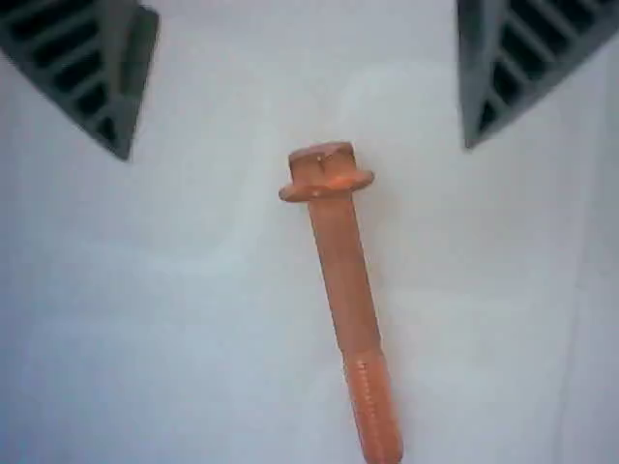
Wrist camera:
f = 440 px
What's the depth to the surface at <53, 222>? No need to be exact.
About 20 cm.
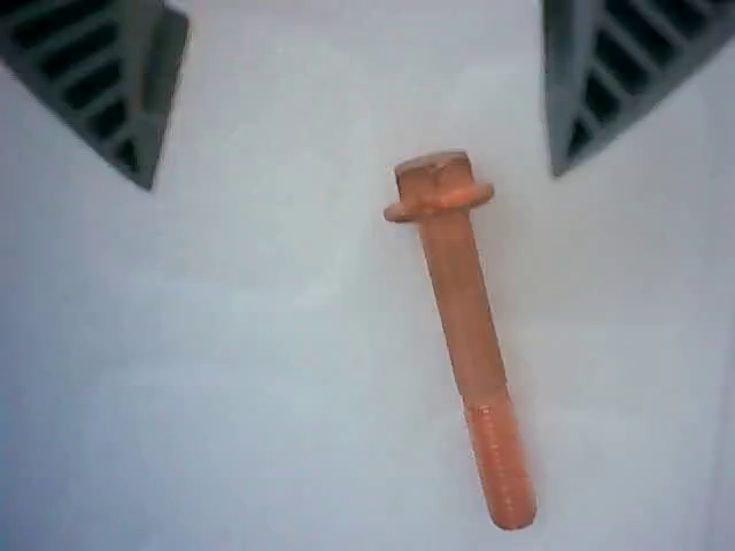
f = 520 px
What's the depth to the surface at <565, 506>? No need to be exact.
About 20 cm.
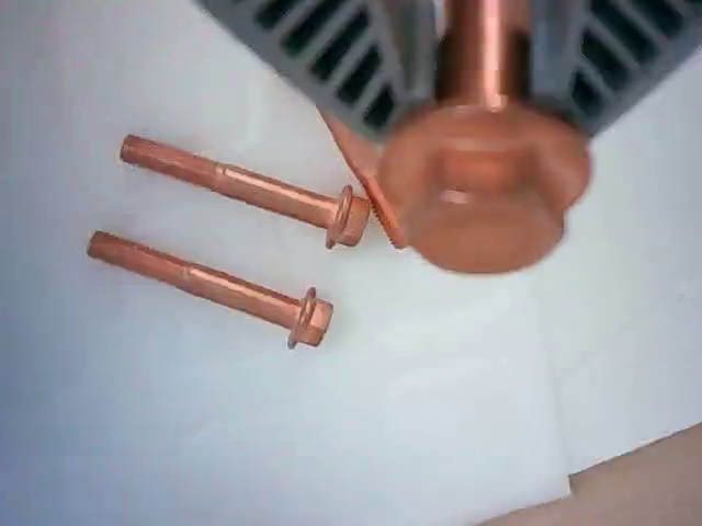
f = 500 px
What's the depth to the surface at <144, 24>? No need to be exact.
About 24 cm.
